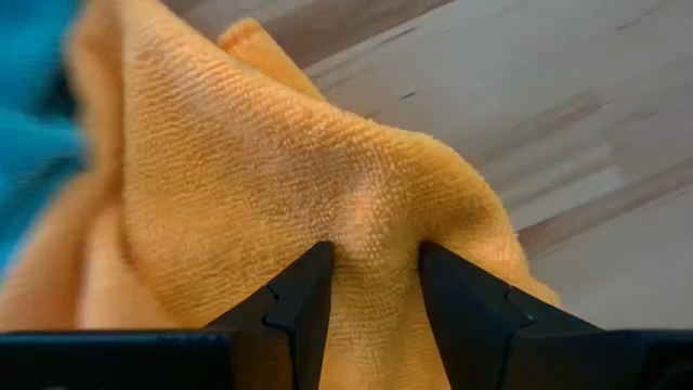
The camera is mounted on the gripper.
the yellow towel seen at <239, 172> offset from fingertips: 4.4 centimetres to the left; 2.6 centimetres up; 0.7 centimetres forward
the cloth seen at <39, 142> offset left or right of the jaws: 9.7 centimetres to the left
Camera frame vertical offset sign from the tool axis for the cloth seen at <39, 142>: up
